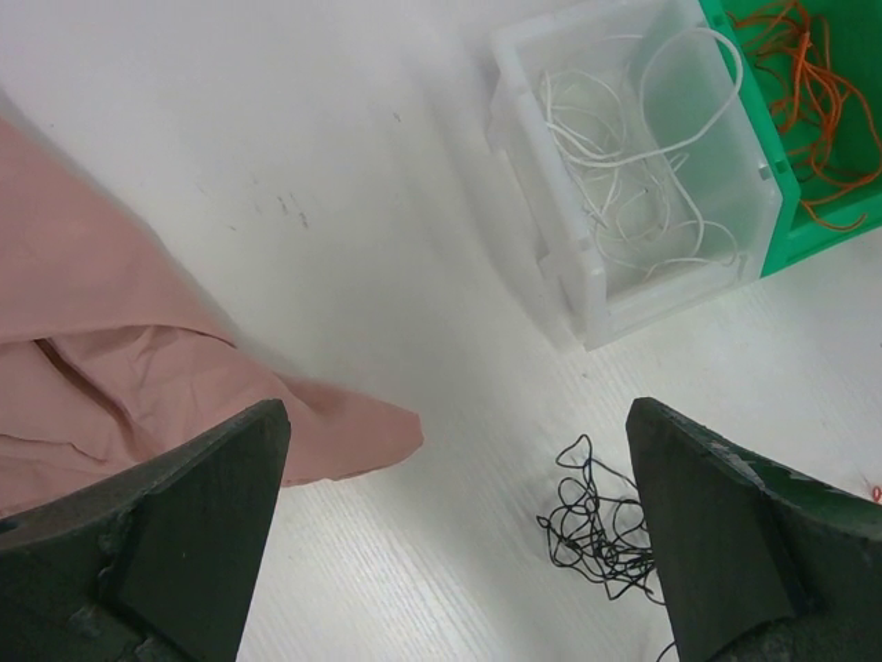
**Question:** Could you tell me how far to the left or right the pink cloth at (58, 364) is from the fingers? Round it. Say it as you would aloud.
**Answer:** twenty-two centimetres to the left

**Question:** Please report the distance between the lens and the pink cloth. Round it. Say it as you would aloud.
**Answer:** thirty-three centimetres

